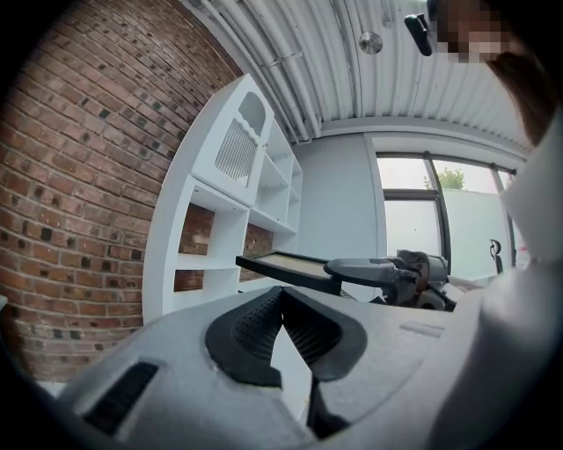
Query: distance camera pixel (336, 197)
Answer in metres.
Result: 1.408m
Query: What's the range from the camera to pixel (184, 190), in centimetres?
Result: 30.9cm
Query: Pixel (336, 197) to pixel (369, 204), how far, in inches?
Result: 14.2in
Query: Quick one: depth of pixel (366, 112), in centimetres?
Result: 131.9cm
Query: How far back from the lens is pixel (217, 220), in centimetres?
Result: 62.9cm
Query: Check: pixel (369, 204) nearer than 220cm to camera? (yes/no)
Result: yes
